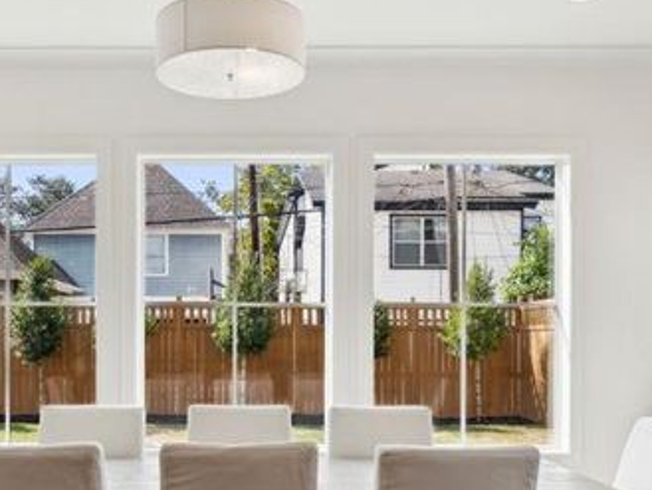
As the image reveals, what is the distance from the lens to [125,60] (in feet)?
15.5

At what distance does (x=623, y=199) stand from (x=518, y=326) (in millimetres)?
870

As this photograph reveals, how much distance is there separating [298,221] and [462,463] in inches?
107

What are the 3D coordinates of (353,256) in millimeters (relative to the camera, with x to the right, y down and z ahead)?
(139, 76, 4768)

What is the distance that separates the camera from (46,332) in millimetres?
4704

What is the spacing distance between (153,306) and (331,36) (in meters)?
1.71

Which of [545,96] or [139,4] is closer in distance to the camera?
[139,4]

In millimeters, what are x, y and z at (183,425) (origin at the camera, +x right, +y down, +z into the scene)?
(-800, 1010, 4759)

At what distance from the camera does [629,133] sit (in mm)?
4921

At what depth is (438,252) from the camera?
4929 mm

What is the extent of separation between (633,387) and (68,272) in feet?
10.3

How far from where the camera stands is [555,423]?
4880 mm

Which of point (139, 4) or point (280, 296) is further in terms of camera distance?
point (280, 296)

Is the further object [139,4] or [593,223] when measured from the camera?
[593,223]

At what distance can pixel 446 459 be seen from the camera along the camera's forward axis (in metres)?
2.29

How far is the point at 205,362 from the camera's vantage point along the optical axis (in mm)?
4814

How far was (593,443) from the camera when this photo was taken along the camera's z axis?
4728 mm

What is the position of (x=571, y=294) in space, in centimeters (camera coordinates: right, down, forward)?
(131, 28, 482)

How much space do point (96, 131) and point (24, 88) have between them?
0.46m

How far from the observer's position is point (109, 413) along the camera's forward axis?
3.63m

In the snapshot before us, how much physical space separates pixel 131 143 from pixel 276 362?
56.3 inches
